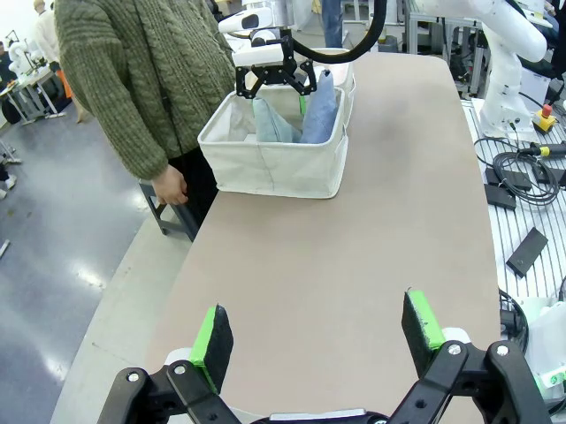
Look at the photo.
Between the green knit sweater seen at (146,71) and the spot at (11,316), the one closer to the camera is the green knit sweater seen at (146,71).
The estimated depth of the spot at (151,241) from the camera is 183.6 cm.
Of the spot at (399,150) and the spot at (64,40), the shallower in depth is the spot at (64,40).
